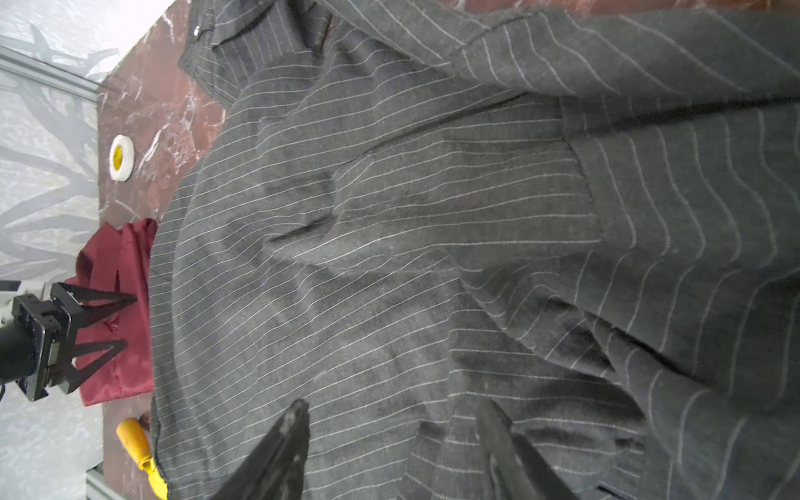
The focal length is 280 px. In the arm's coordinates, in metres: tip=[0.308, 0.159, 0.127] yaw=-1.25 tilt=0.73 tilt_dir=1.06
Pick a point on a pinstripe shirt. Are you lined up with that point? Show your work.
Pinstripe shirt: pixel (493, 203)
Going straight down, the gripper lands at: (463, 344)
Error right in the picture: about 0.022 m
Error up in the picture: about 0.077 m
Picture right, in the arm's axes = (cos(yaw), sin(yaw)) = (cos(-1.25), sin(-1.25)) = (0.315, -0.949)
Picture up, in the arm's axes = (-sin(yaw), cos(yaw)) = (0.949, 0.315)
Move = error right * picture right + error up * picture up = 0.022 * (0.315, -0.949) + 0.077 * (0.949, 0.315) = (0.080, 0.003) m
New position = tip + move = (0.308, 0.159) + (0.080, 0.003) = (0.388, 0.162) m
Length of the move = sqrt(0.080^2 + 0.003^2) = 0.080 m
Lined up (within 0.02 m)? 0.080 >= 0.02, so no
